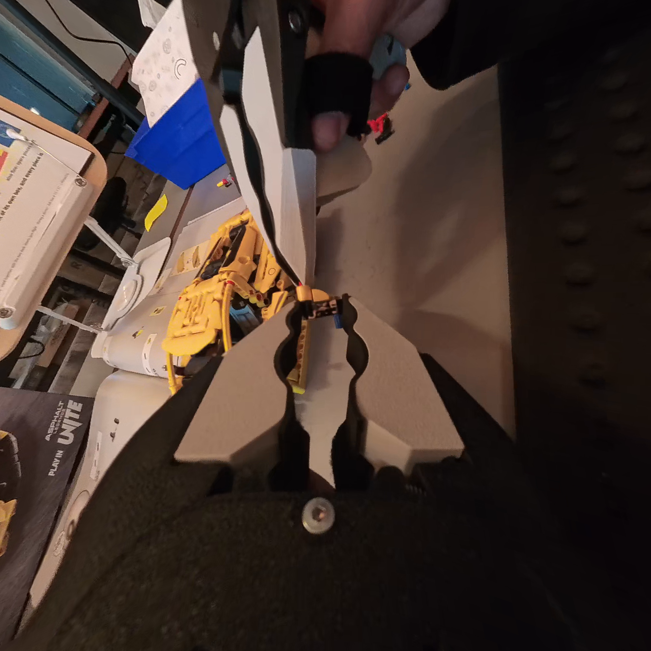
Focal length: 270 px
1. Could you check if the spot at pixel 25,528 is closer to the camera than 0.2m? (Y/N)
N.
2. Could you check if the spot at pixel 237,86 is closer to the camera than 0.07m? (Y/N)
N.
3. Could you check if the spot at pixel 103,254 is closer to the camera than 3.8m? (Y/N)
Y.
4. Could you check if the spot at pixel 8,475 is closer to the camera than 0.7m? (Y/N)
Y.
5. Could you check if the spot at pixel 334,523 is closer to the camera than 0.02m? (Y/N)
N.
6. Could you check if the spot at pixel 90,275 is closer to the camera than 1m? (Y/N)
N.
